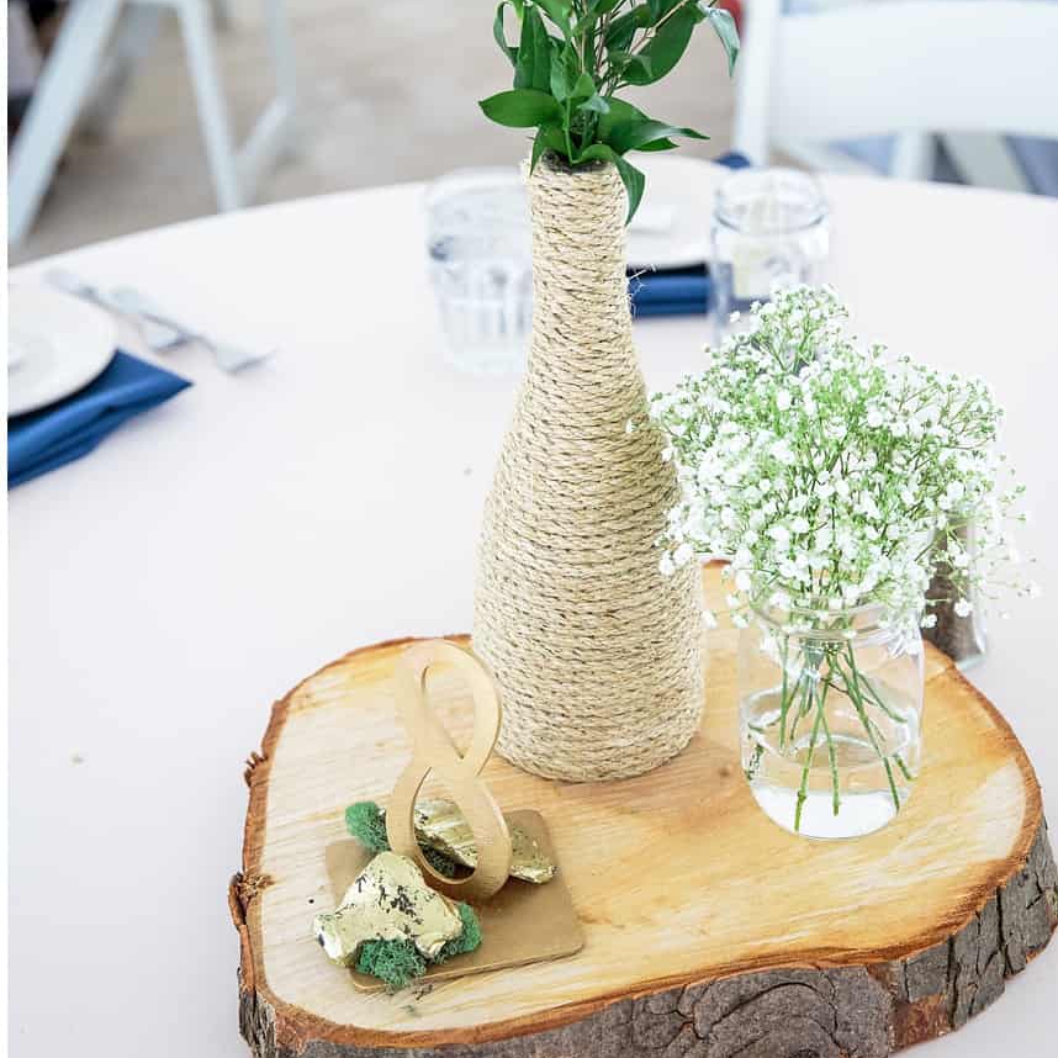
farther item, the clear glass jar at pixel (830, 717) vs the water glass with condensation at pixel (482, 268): the water glass with condensation
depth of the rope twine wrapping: 114 cm
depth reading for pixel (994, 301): 163 cm
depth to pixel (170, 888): 119 cm
